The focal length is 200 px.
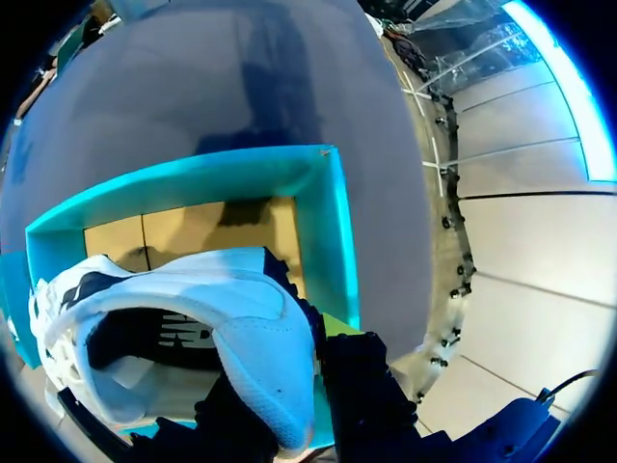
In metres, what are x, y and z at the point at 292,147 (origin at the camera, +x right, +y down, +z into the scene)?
(-0.009, -0.055, 0.119)

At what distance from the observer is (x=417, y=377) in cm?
143.1

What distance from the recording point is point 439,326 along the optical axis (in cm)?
140.0

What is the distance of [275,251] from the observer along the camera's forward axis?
0.253 m

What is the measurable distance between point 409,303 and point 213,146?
0.396m

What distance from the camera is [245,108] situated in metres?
0.237

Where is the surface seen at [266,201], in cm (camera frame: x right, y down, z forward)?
(-5.0, -4.3, 24.8)

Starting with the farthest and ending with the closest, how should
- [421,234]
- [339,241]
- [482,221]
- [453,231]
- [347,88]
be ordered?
[453,231] > [482,221] > [421,234] > [347,88] > [339,241]

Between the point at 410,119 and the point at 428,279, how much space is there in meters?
0.302

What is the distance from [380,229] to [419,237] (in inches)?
3.46

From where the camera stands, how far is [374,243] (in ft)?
0.954

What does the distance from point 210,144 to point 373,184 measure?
0.238 meters

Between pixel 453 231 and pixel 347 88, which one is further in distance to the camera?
pixel 453 231

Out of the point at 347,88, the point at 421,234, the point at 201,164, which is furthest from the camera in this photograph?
the point at 421,234

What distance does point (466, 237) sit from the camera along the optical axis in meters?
1.397

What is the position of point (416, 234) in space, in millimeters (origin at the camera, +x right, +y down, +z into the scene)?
(186, -2, 311)

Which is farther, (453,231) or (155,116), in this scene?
(453,231)

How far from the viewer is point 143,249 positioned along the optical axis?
0.691ft

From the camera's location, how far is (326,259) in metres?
0.165

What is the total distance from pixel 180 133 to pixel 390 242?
35.1 cm

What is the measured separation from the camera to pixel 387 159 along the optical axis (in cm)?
28.9

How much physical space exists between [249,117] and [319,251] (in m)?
0.207
